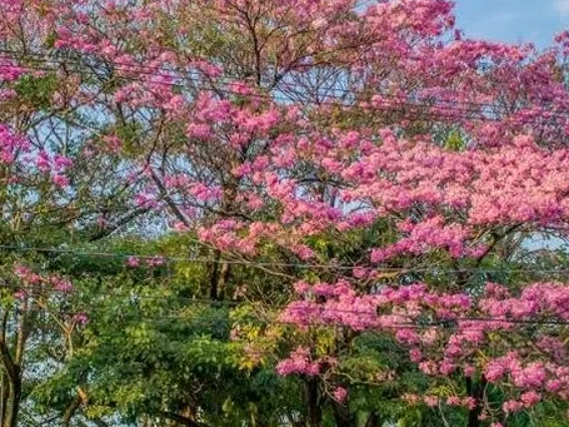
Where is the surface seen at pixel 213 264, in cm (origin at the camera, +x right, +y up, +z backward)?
(-122, -88, -1835)

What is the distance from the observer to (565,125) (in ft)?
60.8

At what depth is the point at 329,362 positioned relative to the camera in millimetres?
16161

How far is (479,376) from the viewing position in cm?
1746

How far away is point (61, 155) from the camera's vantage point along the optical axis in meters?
17.1

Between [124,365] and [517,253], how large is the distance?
7.52m

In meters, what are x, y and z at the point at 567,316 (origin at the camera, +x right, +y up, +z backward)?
(4.09, -1.49, -15.62)

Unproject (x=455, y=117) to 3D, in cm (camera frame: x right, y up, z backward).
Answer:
(292, 164, -1845)

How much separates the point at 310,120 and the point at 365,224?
7.24 ft

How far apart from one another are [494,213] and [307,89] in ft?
15.4

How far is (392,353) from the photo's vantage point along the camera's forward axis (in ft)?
55.7

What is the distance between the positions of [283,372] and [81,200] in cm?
467

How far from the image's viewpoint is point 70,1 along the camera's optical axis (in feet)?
56.3

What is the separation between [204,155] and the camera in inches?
712

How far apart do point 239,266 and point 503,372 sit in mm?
4977

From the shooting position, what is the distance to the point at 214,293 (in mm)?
18495

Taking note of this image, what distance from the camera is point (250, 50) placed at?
59.2 feet

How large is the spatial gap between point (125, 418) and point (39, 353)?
373 cm
